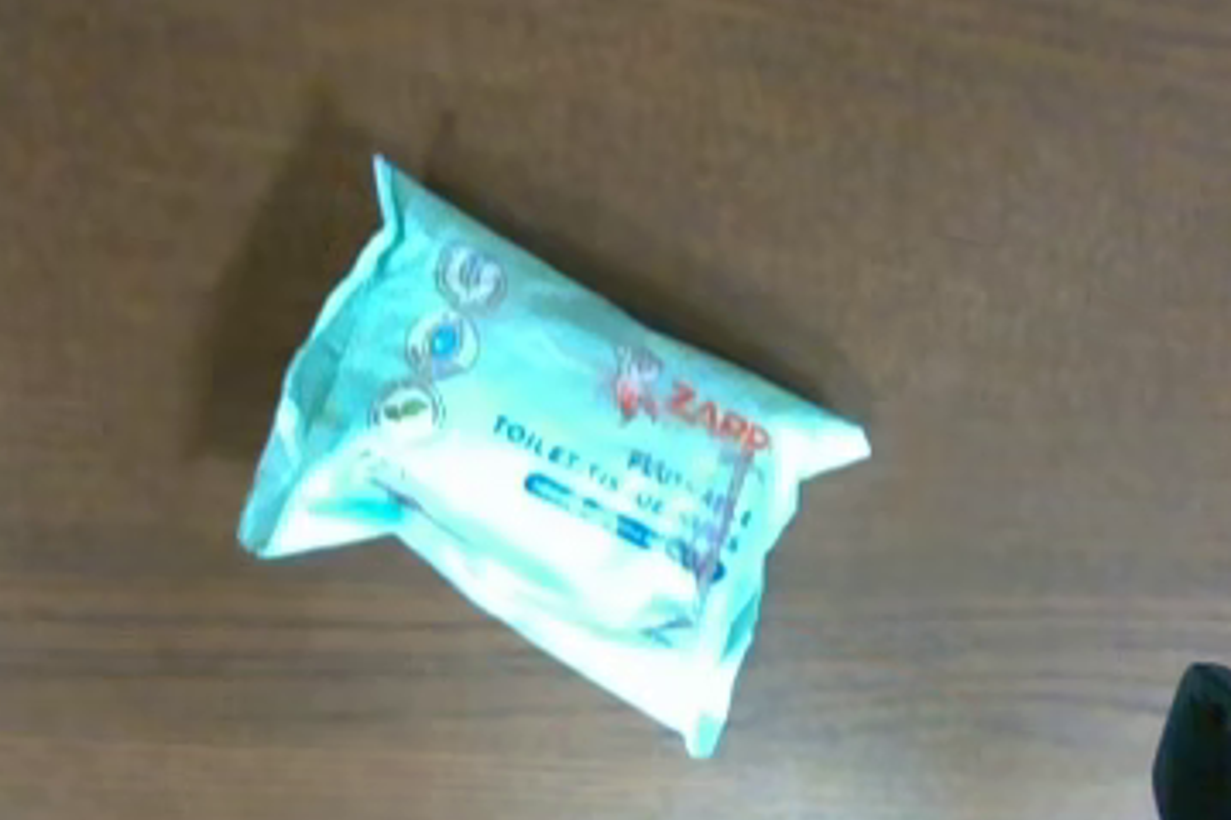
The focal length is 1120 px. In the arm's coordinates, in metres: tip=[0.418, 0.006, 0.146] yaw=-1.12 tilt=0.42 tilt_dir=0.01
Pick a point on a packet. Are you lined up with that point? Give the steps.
Packet: at (509, 430)
Going straight down, the gripper lands at: (416, 489)
Error right in the picture: about 0.019 m
Error up in the picture: about 0.011 m
Picture right, in the arm's axes = (cos(yaw), sin(yaw)) = (cos(-1.12), sin(-1.12)) = (0.436, -0.900)
Picture up, in the arm's axes = (-sin(yaw), cos(yaw)) = (0.900, 0.436)
Move = error right * picture right + error up * picture up = 0.019 * (0.436, -0.900) + 0.011 * (0.900, 0.436) = (0.018, -0.012) m
Goal = tip + move = (0.418, 0.006) + (0.018, -0.012) = (0.436, -0.006) m
Length of the move = sqrt(0.018^2 + (-0.012)^2) = 0.022 m
Lined up (within 0.02 m)? 0.022 >= 0.02, so no
